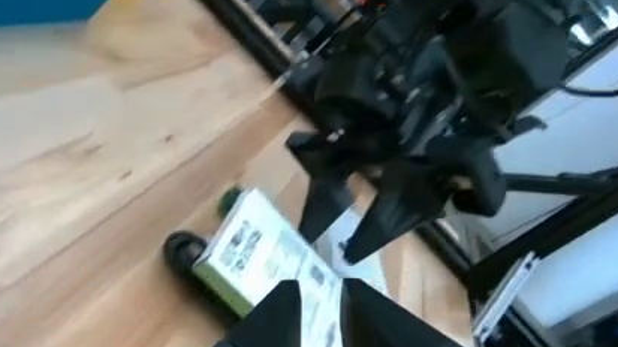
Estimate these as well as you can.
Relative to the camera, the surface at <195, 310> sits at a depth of 29.5 cm.
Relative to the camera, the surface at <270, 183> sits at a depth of 48.6 cm.
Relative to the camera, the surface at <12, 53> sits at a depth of 32.7 cm.
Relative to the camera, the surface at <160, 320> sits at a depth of 26.9 cm.
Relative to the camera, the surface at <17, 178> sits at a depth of 26.1 cm.
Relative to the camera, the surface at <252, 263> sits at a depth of 29.6 cm.
